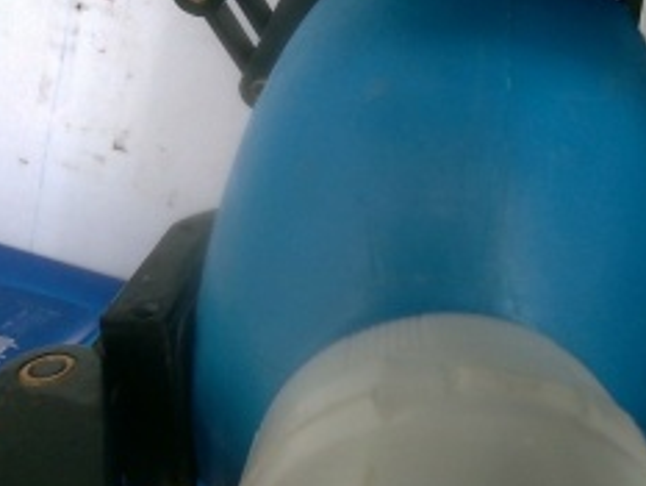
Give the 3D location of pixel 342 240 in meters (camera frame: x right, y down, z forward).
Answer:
(0.002, 0.000, 0.068)

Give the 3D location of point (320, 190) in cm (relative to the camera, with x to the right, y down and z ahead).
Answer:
(0.0, -0.6, 7.1)

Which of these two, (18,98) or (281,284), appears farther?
(18,98)

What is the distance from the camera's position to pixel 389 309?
6.5cm

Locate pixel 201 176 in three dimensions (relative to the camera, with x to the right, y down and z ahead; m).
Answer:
(-0.069, -0.038, 0.342)

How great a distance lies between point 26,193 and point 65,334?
0.10 m

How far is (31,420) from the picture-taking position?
0.212 ft

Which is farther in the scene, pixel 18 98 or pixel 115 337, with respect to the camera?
pixel 18 98

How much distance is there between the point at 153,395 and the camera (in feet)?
0.26

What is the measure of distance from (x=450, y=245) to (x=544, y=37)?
30 mm

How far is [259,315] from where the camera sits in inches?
2.84

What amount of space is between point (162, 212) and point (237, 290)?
29.0 cm

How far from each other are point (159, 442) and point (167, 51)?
27.9 centimetres

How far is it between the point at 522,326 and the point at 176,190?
304mm

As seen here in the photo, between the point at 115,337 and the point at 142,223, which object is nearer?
the point at 115,337

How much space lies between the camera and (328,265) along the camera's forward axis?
2.69 inches

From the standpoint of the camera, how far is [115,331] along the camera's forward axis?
0.252 feet

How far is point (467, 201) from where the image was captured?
0.07 m

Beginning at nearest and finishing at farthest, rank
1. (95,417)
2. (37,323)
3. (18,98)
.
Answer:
(95,417), (37,323), (18,98)

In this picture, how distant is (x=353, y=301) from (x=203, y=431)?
2.8 centimetres

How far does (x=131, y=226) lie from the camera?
35.6cm

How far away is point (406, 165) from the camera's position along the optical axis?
68mm

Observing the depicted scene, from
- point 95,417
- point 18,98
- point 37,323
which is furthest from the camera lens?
point 18,98
